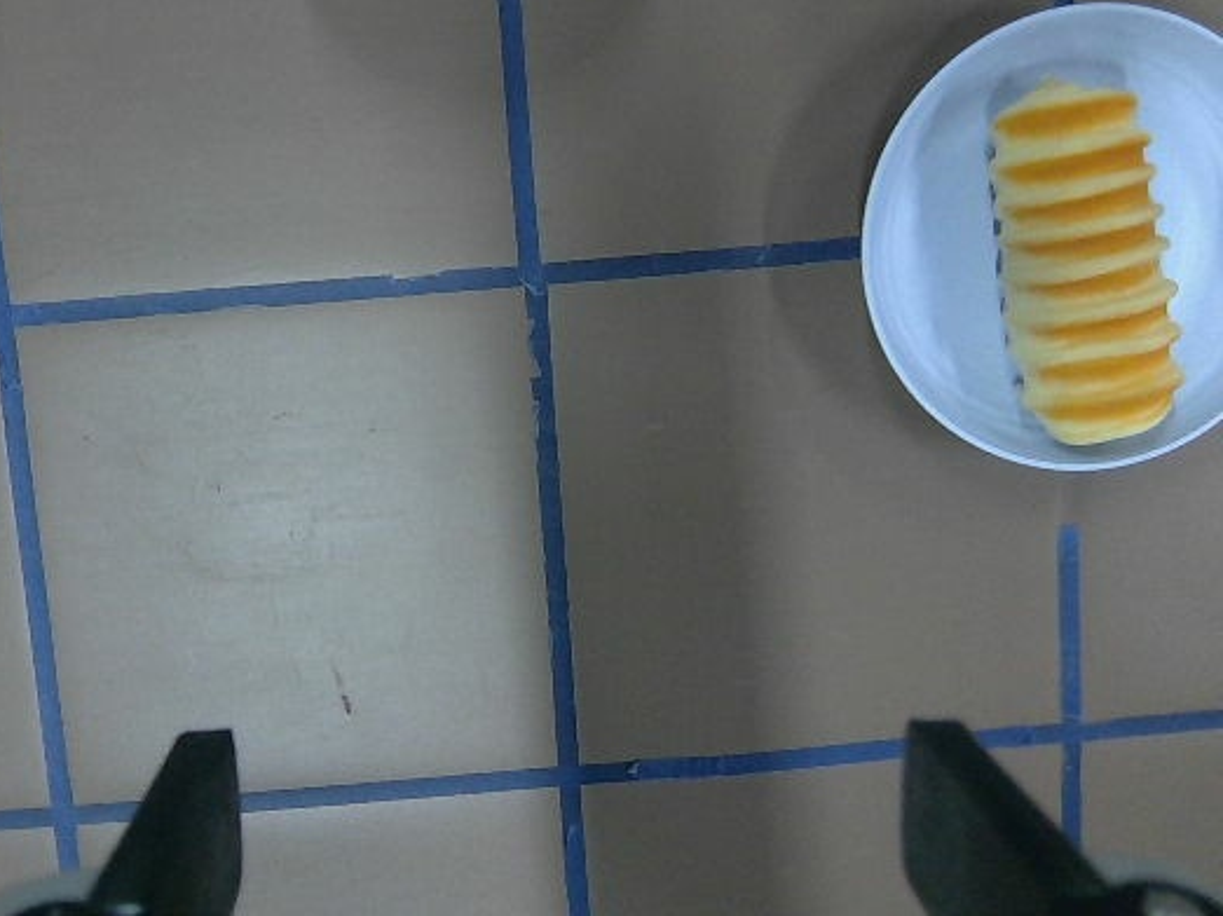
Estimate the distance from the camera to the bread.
Approximately 45.1 cm.
